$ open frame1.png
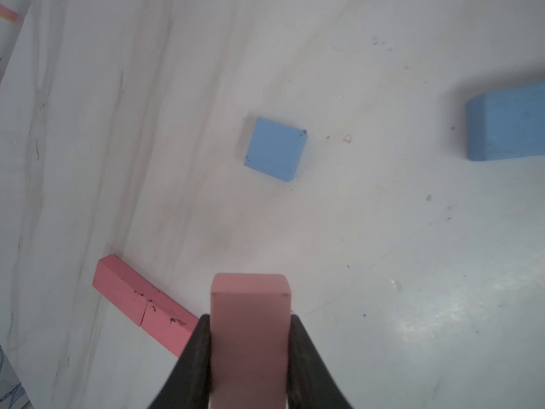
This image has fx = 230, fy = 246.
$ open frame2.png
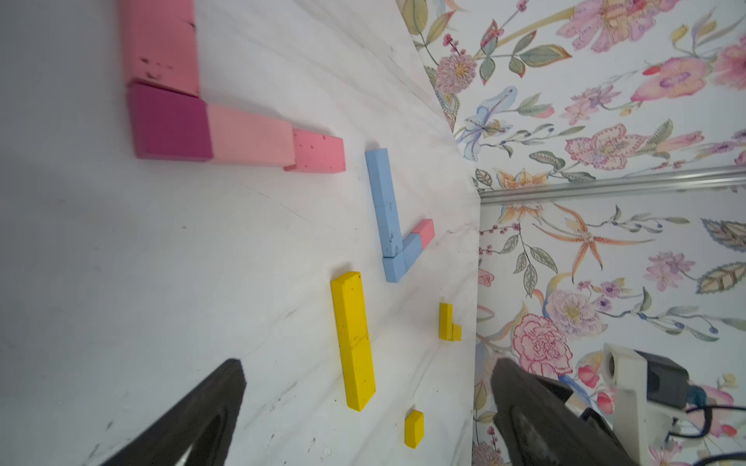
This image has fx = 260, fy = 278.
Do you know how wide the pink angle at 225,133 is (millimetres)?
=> 31
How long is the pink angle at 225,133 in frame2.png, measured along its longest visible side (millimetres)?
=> 56
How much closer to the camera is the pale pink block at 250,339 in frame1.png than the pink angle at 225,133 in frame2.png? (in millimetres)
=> 73
